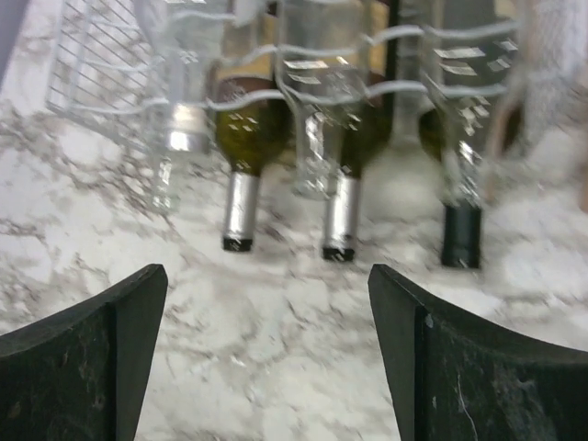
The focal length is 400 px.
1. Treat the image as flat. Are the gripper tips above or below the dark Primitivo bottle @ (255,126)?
Below
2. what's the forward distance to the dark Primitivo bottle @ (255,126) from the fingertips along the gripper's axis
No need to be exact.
About 20 cm
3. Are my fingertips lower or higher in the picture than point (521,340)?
Higher
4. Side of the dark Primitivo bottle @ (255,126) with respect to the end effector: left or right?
Left
